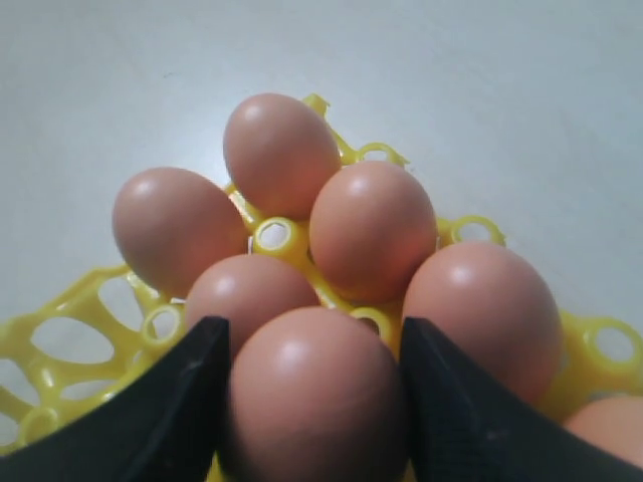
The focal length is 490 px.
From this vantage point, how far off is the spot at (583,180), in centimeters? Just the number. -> 20.5
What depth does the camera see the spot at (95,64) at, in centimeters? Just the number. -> 31.9
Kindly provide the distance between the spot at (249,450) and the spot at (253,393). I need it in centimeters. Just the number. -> 1.0
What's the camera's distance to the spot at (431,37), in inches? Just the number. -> 10.2
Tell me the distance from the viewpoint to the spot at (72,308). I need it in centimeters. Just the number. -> 19.5
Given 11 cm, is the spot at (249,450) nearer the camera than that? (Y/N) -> Y
